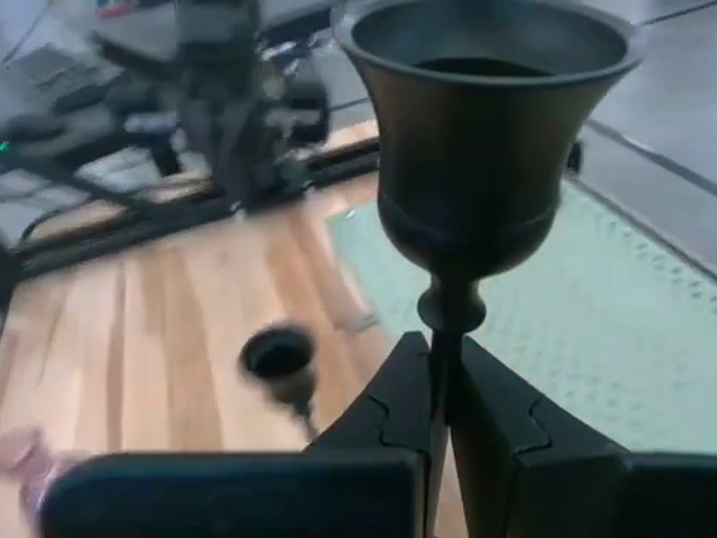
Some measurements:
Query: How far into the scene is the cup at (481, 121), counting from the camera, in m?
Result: About 0.063 m.
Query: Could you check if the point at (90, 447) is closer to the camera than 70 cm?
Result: yes
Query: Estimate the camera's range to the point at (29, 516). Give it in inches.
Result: 15.5 in or so.
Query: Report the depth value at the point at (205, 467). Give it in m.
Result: That's 0.036 m.
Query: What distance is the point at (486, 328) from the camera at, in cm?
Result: I'd say 31.3 cm.
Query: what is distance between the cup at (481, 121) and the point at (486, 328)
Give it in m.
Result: roughly 0.265 m
